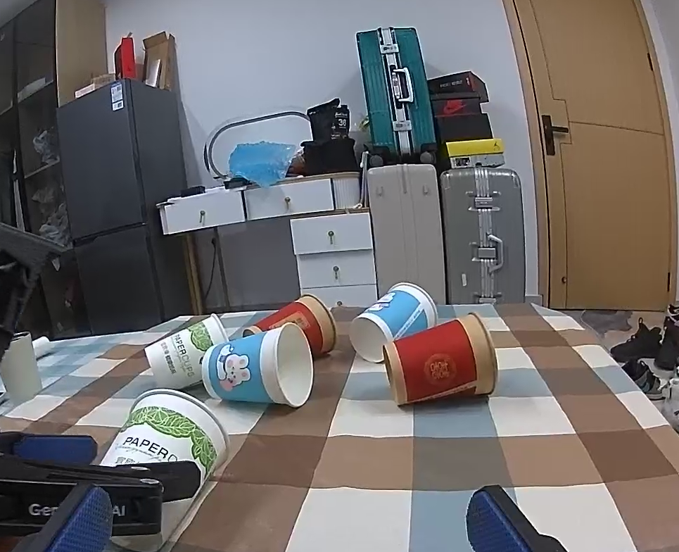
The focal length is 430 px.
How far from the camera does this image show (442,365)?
33.3cm

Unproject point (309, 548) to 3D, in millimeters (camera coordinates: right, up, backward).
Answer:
(-13, -142, -195)

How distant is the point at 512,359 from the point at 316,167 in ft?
5.362

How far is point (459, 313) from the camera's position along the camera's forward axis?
63.6 cm

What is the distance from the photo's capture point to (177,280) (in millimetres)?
2214

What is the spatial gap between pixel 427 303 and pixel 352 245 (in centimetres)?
141.6

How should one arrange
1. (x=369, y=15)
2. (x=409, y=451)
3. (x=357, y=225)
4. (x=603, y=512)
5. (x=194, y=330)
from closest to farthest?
(x=603, y=512), (x=409, y=451), (x=194, y=330), (x=357, y=225), (x=369, y=15)

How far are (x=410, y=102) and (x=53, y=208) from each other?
2028 millimetres

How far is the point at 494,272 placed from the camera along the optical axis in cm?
177.8

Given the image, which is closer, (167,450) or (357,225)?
(167,450)

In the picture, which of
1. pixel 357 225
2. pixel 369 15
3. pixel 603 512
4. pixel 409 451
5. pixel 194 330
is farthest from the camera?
pixel 369 15

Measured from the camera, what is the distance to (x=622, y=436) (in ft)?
0.872

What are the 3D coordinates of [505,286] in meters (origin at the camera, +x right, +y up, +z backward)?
(0.722, -0.021, -1.791)

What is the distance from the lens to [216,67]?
2.296 m

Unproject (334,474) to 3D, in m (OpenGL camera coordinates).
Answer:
(-0.001, -0.130, -0.264)

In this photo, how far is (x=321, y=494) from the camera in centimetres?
24.2

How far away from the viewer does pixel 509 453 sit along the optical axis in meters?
0.267

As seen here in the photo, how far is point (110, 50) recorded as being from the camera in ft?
7.733

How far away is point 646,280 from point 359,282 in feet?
5.839

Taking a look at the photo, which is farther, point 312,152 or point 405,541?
point 312,152

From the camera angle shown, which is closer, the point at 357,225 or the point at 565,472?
the point at 565,472

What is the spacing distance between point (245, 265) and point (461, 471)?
225.3 centimetres

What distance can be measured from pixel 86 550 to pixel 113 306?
7.517 ft
